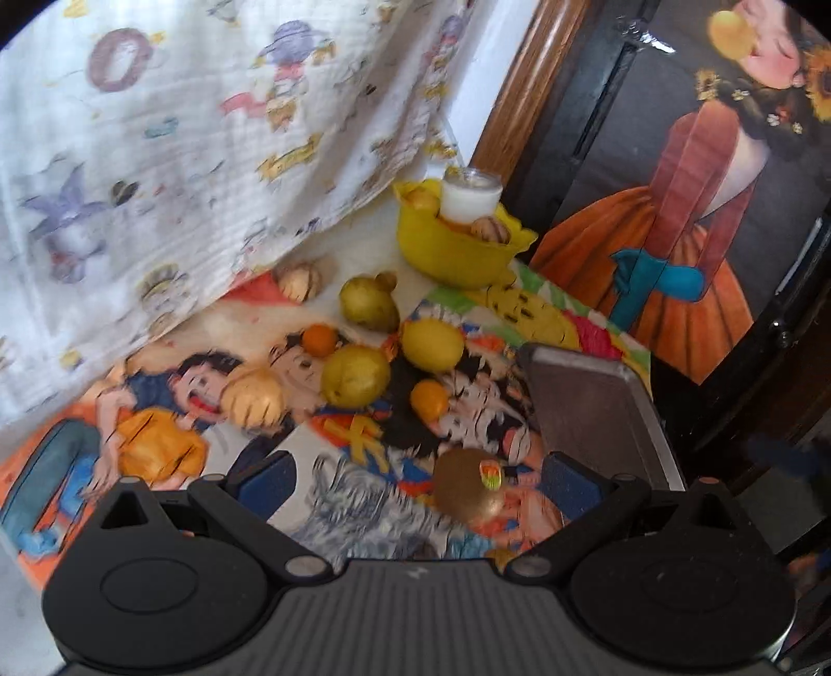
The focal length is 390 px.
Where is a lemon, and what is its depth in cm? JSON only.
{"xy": [432, 343], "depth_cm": 37.8}
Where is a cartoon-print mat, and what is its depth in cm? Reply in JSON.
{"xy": [156, 447], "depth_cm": 23.2}
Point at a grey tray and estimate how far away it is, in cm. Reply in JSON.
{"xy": [592, 411], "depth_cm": 44.1}
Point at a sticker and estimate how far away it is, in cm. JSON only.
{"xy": [491, 475], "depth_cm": 27.2}
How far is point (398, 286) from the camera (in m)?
0.51
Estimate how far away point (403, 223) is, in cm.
51.2
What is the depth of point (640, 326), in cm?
85.6
